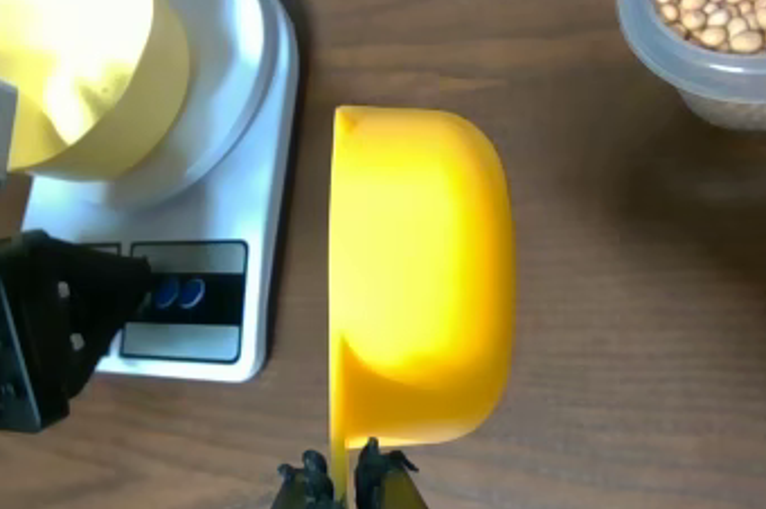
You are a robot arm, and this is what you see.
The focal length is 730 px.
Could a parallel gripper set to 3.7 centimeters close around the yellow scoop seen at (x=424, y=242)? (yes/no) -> Yes
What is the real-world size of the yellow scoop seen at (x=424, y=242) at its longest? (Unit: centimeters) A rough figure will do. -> 5 centimeters
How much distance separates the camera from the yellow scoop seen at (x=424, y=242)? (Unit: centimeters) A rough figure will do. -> 10 centimeters
